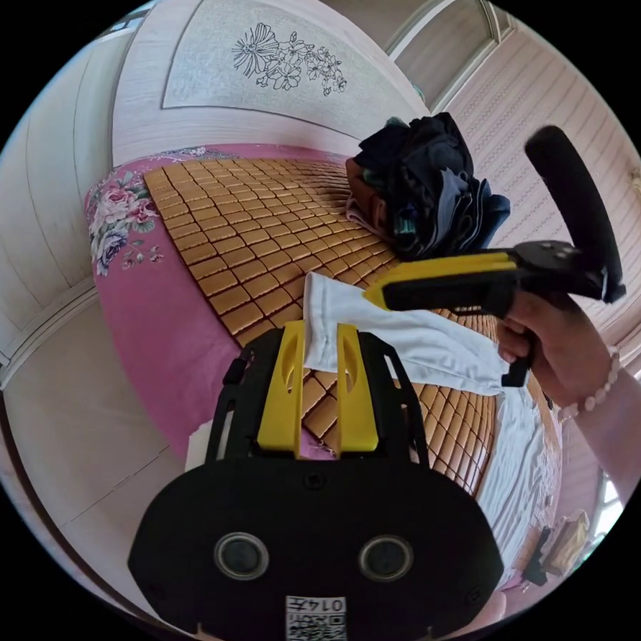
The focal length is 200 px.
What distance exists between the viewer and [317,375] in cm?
23.7

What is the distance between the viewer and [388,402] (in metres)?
0.073

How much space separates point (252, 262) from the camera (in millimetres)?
280

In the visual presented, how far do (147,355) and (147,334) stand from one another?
0.025 meters

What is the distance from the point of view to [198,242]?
0.255m

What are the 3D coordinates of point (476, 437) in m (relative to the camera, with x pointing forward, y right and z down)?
(0.292, 0.312, 0.233)

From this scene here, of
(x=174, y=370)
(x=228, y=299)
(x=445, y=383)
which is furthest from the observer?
(x=445, y=383)

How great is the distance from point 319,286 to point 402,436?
25.5cm

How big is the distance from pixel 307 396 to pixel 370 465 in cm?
17.7

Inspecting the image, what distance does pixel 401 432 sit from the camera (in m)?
0.062

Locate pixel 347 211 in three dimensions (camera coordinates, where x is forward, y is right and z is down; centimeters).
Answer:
(49.0, 7.0, -28.9)

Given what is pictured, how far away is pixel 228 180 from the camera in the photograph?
36.3 centimetres

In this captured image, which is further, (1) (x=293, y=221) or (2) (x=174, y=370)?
(1) (x=293, y=221)

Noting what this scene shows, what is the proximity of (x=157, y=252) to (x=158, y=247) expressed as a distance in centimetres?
1.2

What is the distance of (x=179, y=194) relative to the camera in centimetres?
28.5

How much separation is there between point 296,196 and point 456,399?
1.844ft

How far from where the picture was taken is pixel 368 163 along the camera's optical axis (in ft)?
1.377

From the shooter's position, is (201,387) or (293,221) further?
(293,221)

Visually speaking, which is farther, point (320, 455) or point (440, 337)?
point (440, 337)

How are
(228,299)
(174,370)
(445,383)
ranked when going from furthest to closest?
(445,383) > (228,299) > (174,370)

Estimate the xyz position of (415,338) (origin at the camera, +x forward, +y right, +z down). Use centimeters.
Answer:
(34.2, 17.1, 3.2)

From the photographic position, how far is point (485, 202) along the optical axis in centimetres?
34.2

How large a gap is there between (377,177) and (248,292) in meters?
0.426
